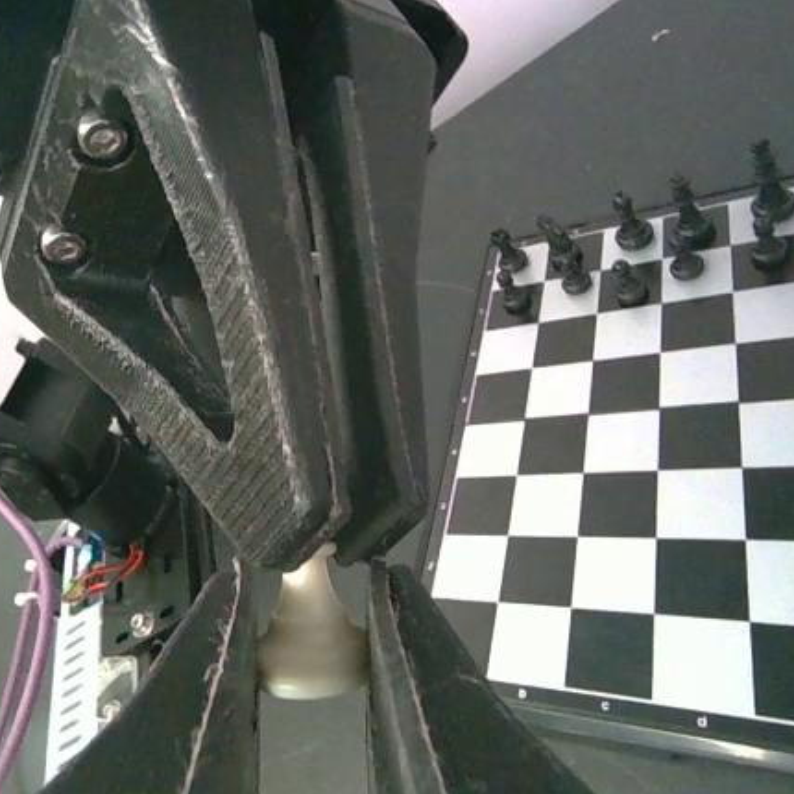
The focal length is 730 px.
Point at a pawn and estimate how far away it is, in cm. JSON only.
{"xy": [770, 252], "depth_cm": 33.6}
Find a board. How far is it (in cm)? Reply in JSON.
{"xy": [656, 554], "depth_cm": 28.7}
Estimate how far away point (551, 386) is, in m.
0.369
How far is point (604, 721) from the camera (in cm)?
26.2
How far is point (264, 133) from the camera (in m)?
0.090
